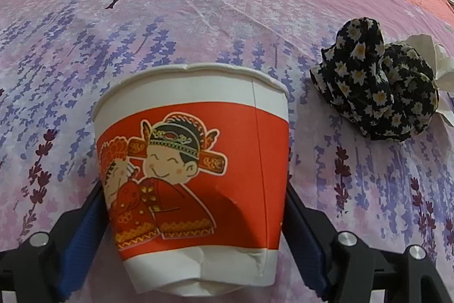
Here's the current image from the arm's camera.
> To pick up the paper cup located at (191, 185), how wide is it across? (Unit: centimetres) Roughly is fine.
7 cm
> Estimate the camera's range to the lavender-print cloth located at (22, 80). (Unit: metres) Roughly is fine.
0.17 m
